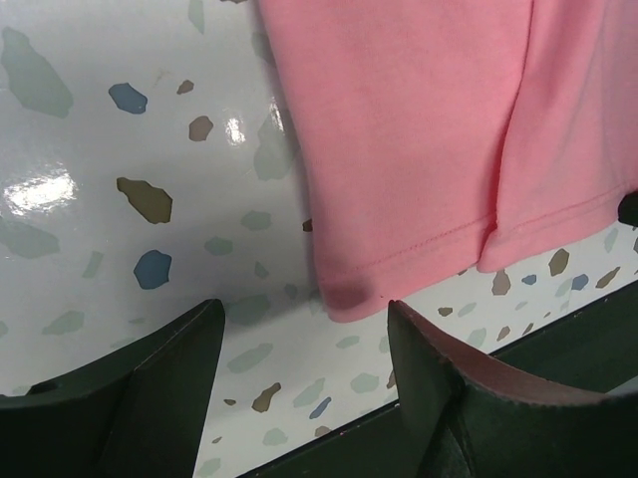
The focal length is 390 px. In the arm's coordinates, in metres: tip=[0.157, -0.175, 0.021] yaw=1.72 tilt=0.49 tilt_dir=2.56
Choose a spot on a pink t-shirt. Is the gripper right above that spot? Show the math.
Pink t-shirt: pixel (466, 126)
Spot straight below the gripper: (293, 286)
Error right in the picture ≈ 0.073 m
Error up in the picture ≈ 0.060 m
Picture right, in the arm's axes = (cos(yaw), sin(yaw)) = (cos(1.72), sin(1.72)) = (-0.149, 0.989)
Picture up, in the arm's axes = (-sin(yaw), cos(yaw)) = (-0.989, -0.149)
Move = error right × picture right + error up × picture up = 0.073 × (-0.149, 0.989) + 0.060 × (-0.989, -0.149) = (-0.070, 0.063) m
New position = tip + move = (0.157, -0.175) + (-0.070, 0.063) = (0.087, -0.112) m
Length of the move = √((-0.070)² + 0.063²) = 0.094 m
Lined up (within 0.02 m)? 0.094 ≥ 0.02, so no
